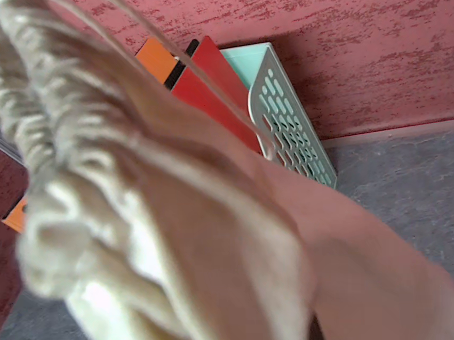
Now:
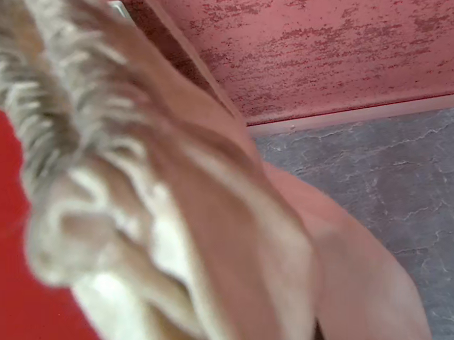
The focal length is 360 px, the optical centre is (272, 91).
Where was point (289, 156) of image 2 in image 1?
[388, 159]
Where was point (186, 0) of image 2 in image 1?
[305, 36]
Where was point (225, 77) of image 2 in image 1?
[332, 94]
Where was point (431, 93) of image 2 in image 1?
out of view
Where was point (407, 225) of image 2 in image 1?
out of view
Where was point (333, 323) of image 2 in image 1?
moved
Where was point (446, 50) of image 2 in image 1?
out of view
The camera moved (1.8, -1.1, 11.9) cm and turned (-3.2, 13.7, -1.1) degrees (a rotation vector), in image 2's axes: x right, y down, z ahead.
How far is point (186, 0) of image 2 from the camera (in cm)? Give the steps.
In image 1: (305, 36)
Lens distortion: small, but non-square pixels can throw off triangulation
Depth ≈ 38.0 cm
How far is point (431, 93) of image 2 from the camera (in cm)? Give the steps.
In image 1: out of view, so can't triangulate
Depth ≈ 50.4 cm
